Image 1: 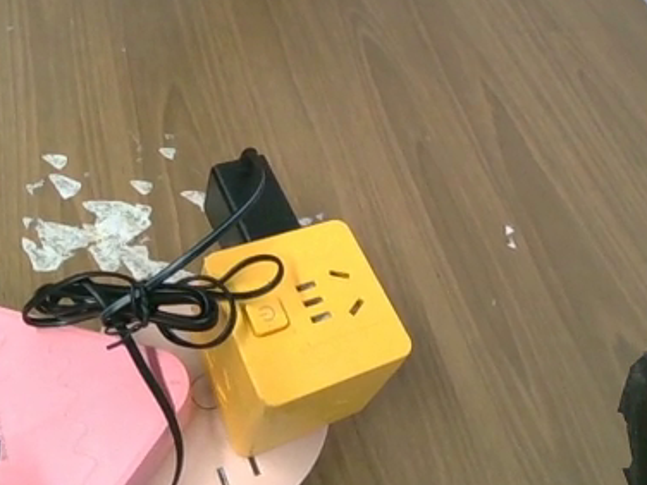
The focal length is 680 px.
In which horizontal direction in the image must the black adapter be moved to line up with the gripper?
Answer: Right
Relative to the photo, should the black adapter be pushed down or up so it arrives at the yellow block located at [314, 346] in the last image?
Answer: Down
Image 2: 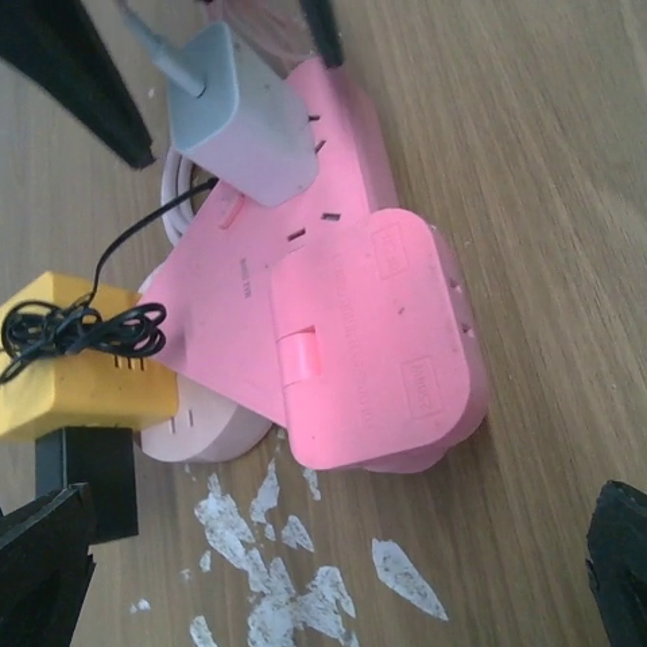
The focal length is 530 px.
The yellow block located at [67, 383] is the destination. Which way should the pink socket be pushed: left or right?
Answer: Left
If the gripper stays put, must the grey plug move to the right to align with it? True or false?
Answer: True
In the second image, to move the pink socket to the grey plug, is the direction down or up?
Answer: Up
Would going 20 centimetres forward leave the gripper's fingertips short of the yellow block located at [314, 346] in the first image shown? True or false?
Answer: False
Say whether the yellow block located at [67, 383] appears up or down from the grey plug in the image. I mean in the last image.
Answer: Down
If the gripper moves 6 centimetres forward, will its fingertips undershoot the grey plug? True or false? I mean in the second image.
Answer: True
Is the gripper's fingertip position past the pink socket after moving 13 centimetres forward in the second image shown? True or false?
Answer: True
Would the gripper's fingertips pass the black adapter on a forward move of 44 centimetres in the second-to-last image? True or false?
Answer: True
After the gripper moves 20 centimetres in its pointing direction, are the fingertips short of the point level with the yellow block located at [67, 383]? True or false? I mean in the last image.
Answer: False
